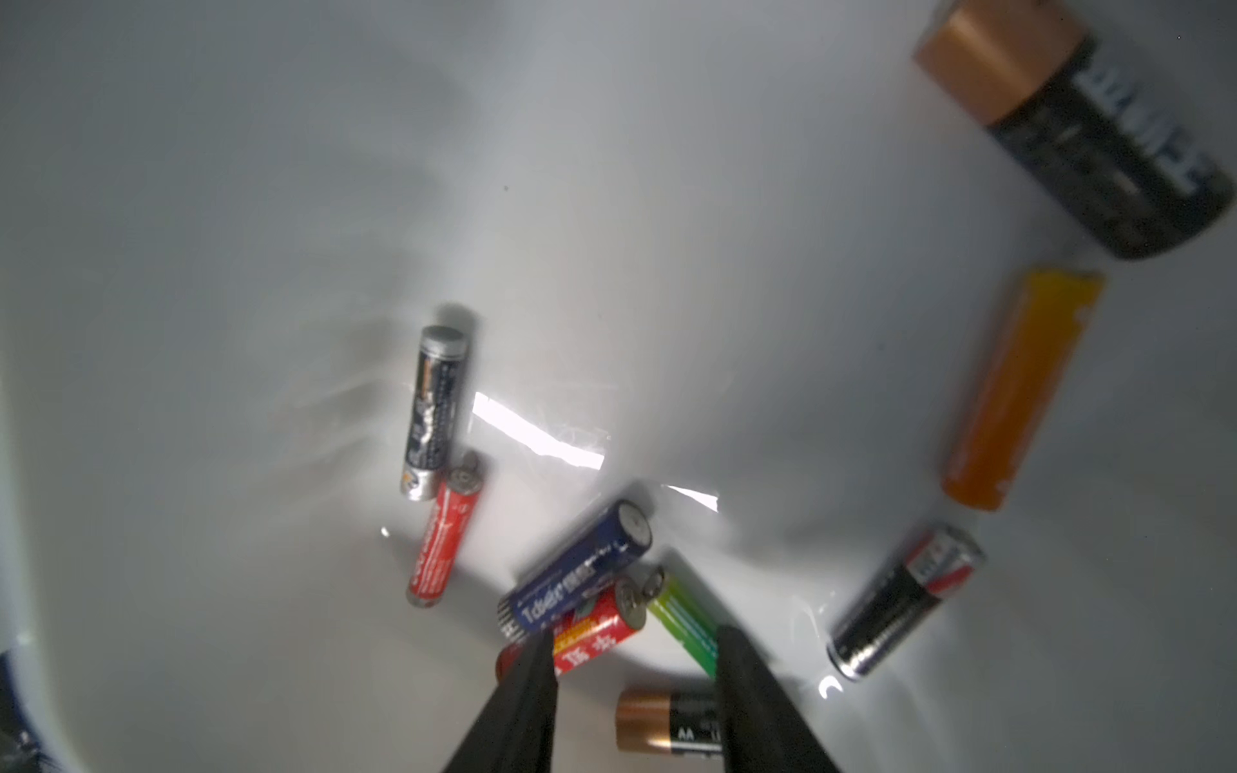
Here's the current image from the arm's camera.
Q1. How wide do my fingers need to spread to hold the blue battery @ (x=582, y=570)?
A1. A grasp on the blue battery @ (x=582, y=570) requires a jaw opening of about 0.5 inches.

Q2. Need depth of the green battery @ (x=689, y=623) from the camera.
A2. From the look of it, the green battery @ (x=689, y=623) is 4.5 inches from the camera.

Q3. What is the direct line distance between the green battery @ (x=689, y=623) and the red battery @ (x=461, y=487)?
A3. The Euclidean distance from the green battery @ (x=689, y=623) to the red battery @ (x=461, y=487) measures 2.7 inches.

